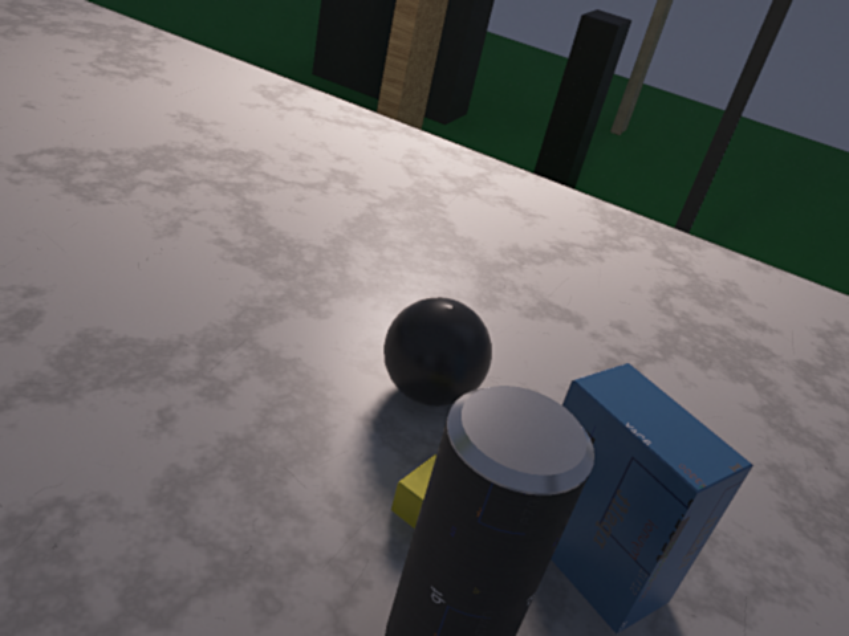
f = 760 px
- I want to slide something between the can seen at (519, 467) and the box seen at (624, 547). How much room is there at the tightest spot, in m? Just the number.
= 0.054
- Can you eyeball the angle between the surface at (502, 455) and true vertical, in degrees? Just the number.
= 90
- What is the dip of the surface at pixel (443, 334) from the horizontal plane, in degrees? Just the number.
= 37
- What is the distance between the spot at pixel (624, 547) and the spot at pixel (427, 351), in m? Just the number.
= 0.151
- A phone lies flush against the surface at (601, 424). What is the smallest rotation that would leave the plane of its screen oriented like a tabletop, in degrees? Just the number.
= 90
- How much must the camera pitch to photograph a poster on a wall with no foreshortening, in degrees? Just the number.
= 33
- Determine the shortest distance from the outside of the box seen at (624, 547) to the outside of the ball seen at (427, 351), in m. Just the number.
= 0.074
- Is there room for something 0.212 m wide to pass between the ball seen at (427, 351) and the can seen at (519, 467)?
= No.
